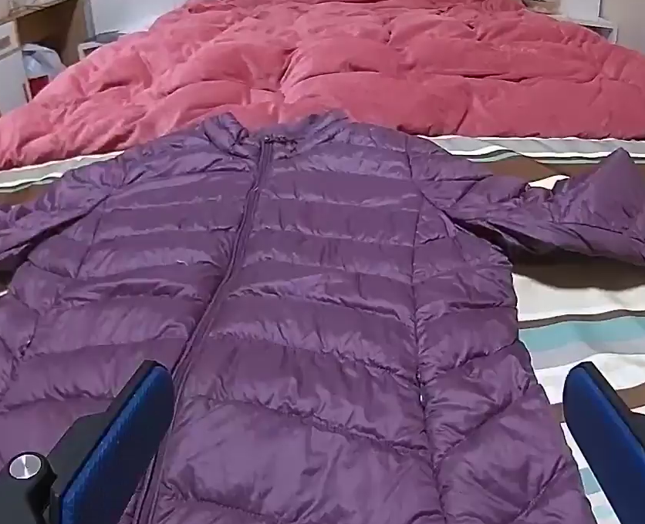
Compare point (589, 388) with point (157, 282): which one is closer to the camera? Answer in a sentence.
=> Comparing point (589, 388) and point (157, 282), the smaller distance from the camera belongs to point (589, 388).
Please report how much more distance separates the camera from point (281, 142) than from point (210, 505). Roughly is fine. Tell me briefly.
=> Relative to point (210, 505), point (281, 142) is further back by 34 centimeters.
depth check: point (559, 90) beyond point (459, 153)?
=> Yes.
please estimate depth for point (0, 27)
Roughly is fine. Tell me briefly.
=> The image puts point (0, 27) at a depth of 166 centimeters.
